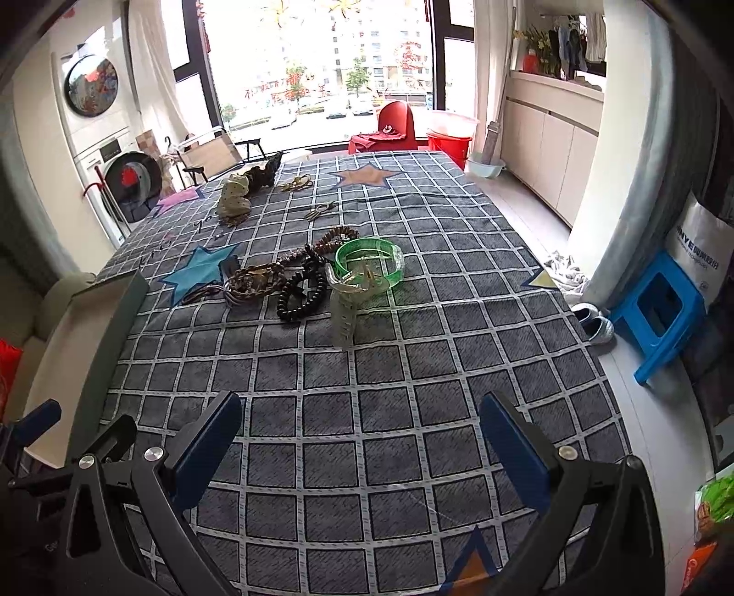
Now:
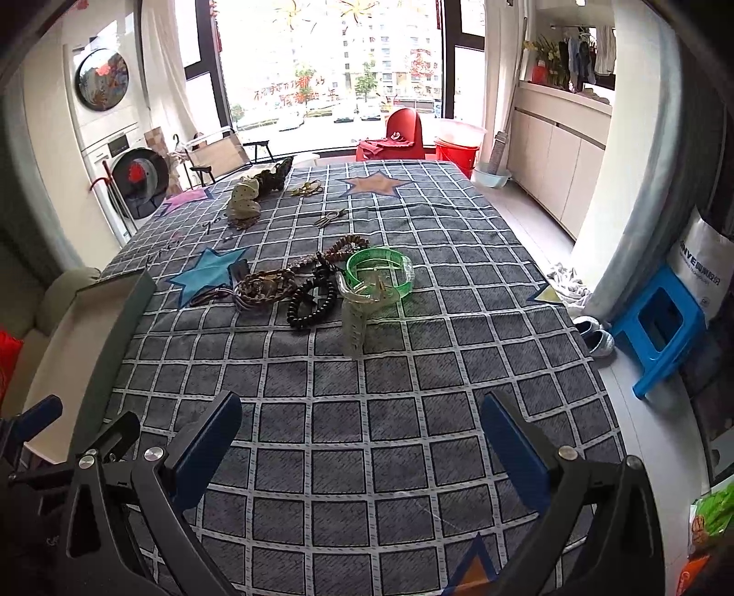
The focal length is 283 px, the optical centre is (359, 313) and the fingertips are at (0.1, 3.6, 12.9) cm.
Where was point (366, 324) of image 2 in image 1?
[357, 315]
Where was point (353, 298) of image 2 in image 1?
[341, 288]
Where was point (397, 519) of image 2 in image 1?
[392, 513]
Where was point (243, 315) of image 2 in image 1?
[234, 311]
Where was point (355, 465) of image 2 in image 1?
[347, 457]
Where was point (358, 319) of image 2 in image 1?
[348, 309]
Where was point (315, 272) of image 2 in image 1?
[304, 264]
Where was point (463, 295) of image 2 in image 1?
[455, 282]
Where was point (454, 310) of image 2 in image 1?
[446, 297]
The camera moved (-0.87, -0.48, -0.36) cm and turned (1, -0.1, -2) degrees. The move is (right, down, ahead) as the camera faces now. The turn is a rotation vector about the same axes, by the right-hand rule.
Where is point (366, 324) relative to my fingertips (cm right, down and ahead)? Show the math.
Same point in image 1: (357, 315)
Lens distortion: small
Without the rotation = (357, 315) rotated by (-1, 0.1, 2) degrees = (357, 320)
Disparity in x = 357 - 366 = -9 px, too small to triangulate
Estimated depth: about 26.5 cm
Right of the camera = (x - centre x) * depth / focal length = (366 - 359) * 26.5 / 283 = 0.7 cm
Down from the camera = (y - centre y) * depth / focal length = (324 - 313) * 26.5 / 283 = 1.0 cm
Offset = (right, down, depth) - fingertips = (0.7, 1.0, 26.5) - (0.1, 3.6, 12.9) = (0.6, -2.6, 13.6) cm
Is that point where the fingertips would close? no
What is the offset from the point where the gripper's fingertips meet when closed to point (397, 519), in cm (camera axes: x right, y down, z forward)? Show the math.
Same point in image 1: (392, 513)
Lens distortion: too large to triangulate
Estimated depth: about 14.9 cm
Right of the camera: about 2.6 cm
Down from the camera: about 13.6 cm
Offset = (right, down, depth) - fingertips = (2.6, 13.6, 14.9) - (0.1, 3.6, 12.9) = (2.5, 10.0, 2.0) cm
Is that point where the fingertips would close? no
